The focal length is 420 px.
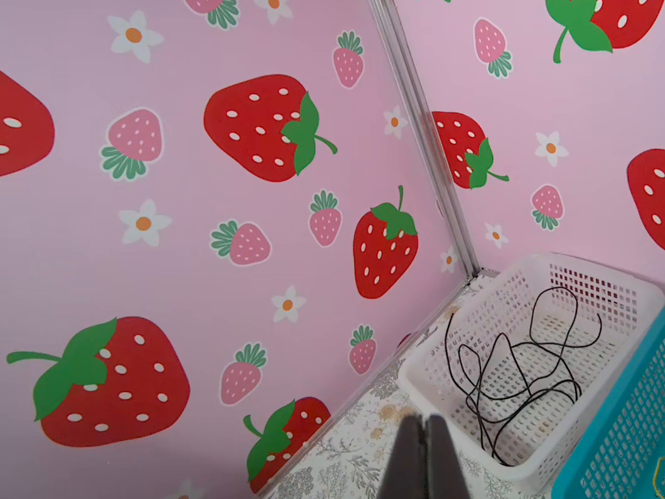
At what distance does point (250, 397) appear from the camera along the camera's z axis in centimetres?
79.4

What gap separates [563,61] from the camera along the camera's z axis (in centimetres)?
55.1

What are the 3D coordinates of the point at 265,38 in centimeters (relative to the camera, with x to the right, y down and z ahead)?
(-10.5, -32.5, 70.0)

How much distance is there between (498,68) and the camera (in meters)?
0.65

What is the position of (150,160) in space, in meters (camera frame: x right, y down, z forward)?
(-0.249, -0.123, 0.661)

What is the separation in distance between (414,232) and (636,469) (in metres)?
0.56

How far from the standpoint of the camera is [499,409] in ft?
2.10

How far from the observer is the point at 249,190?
0.73 meters

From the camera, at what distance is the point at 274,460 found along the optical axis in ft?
2.74

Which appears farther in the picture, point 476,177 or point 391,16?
point 476,177

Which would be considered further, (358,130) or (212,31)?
(358,130)

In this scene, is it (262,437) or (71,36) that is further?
(262,437)

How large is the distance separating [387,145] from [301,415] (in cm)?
50.7

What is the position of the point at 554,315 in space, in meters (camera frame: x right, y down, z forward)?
(0.406, 0.116, 0.722)

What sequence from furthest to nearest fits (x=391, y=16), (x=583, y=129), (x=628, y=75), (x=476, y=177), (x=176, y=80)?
(x=476, y=177)
(x=391, y=16)
(x=176, y=80)
(x=583, y=129)
(x=628, y=75)

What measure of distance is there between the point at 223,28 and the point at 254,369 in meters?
0.52

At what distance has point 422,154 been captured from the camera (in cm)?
88.5

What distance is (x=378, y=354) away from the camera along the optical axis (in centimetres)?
91.3

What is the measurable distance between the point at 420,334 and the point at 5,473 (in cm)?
67.0

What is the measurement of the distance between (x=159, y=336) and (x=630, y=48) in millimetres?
767

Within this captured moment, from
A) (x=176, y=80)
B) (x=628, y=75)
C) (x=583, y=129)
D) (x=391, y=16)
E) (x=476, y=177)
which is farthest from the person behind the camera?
(x=476, y=177)

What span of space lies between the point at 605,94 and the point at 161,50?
0.64 metres

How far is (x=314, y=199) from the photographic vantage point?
2.587ft
